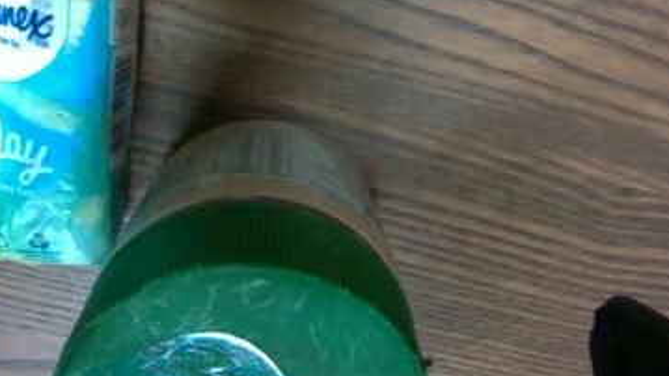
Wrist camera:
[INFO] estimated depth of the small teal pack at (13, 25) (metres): 0.141
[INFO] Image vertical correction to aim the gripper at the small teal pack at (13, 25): up
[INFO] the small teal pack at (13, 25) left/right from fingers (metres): left 0.068
